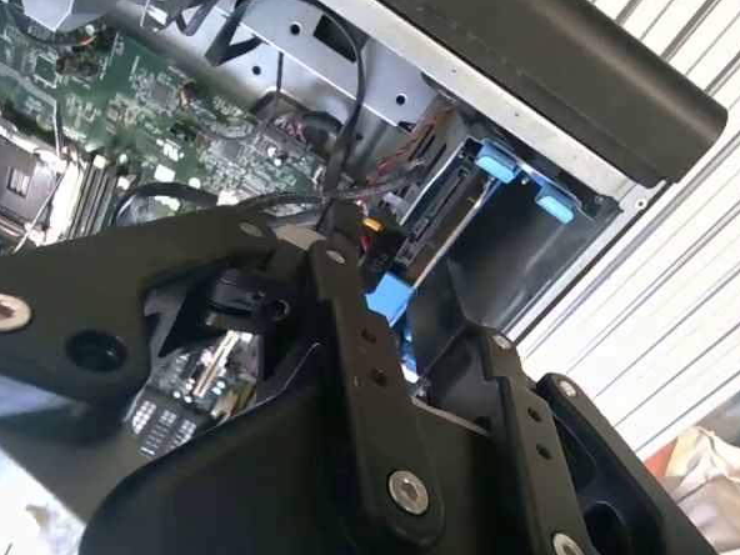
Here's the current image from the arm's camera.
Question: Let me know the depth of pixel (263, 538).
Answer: 58 millimetres

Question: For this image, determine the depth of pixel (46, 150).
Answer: 356 millimetres

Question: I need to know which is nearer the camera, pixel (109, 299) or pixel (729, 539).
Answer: Pixel (109, 299)

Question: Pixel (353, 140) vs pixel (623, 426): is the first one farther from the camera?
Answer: Nope

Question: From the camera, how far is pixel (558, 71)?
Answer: 171 millimetres

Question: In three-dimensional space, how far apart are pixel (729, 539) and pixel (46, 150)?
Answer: 793 millimetres

